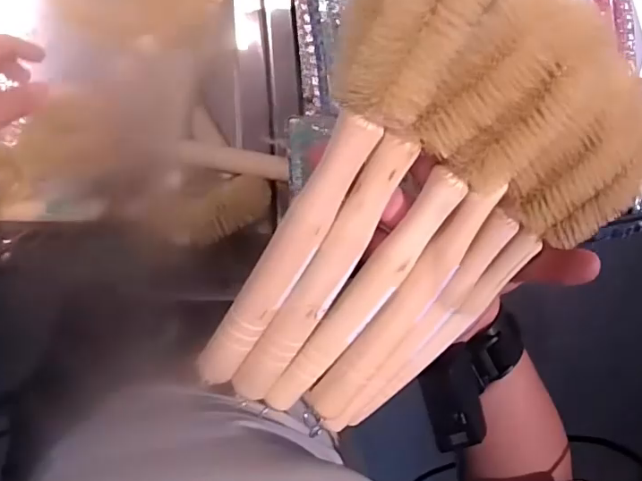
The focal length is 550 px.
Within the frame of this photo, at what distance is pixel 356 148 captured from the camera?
223 millimetres

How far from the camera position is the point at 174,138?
16.96 inches

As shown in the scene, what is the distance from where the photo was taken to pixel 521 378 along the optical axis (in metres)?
0.349

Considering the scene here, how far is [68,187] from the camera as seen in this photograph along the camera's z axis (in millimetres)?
429

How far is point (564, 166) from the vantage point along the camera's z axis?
251 millimetres

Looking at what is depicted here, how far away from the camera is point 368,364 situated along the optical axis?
0.270m
